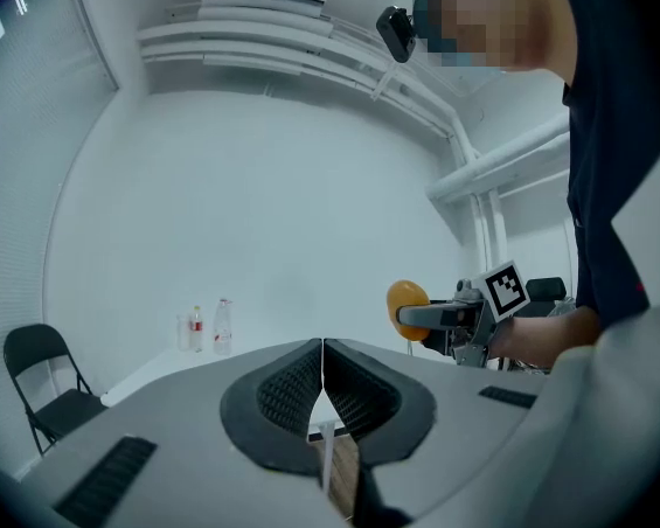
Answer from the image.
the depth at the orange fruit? 0.24 metres
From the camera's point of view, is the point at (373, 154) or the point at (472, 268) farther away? The point at (472, 268)
